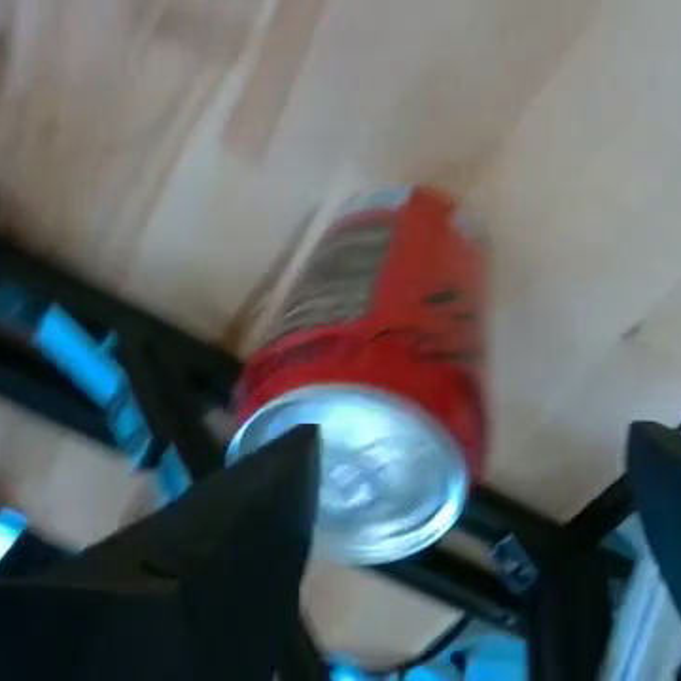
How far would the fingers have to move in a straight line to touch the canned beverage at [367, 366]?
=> ~3.4 centimeters
